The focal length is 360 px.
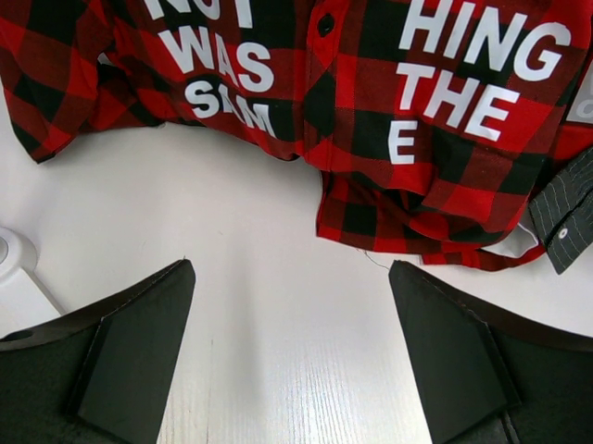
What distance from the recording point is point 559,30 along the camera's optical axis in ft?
0.75

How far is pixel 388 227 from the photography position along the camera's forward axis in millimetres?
403

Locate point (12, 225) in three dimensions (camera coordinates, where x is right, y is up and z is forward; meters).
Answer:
(-0.278, 0.000, 0.348)

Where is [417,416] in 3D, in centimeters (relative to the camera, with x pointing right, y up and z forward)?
(11.1, -17.8, 33.2)

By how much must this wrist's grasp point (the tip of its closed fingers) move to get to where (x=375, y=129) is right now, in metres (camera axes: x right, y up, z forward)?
(0.065, 0.097, 0.141)

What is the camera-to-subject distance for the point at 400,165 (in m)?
0.30

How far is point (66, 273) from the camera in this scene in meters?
0.34

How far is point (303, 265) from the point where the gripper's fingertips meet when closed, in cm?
22.8

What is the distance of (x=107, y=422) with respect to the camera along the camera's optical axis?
0.271 ft

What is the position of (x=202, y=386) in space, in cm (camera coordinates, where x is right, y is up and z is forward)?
(-8.4, -14.1, 31.5)

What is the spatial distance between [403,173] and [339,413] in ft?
0.73

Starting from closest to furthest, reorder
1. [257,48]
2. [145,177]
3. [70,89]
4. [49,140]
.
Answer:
[257,48] < [70,89] < [49,140] < [145,177]

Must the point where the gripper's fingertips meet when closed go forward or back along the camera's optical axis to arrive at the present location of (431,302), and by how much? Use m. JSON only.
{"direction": "back", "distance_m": 0.041}

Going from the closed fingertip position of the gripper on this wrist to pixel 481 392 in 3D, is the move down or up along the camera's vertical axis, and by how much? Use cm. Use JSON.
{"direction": "down", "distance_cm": 1.8}

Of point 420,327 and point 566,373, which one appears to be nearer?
point 566,373

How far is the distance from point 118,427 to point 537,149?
31.6 centimetres

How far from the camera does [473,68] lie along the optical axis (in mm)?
259

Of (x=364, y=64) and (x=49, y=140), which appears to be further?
(x=49, y=140)

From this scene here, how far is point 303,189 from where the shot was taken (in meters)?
0.41

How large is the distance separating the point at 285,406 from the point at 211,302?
11.6 cm

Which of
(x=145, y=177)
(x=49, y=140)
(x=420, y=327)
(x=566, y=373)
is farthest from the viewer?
(x=145, y=177)

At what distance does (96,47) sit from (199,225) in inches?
7.19

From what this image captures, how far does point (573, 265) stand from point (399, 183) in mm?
286

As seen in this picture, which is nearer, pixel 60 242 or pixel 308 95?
pixel 308 95

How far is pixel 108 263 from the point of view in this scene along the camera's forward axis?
34.6cm

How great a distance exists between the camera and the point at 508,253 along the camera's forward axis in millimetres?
392

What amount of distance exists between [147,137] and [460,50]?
32.7 cm
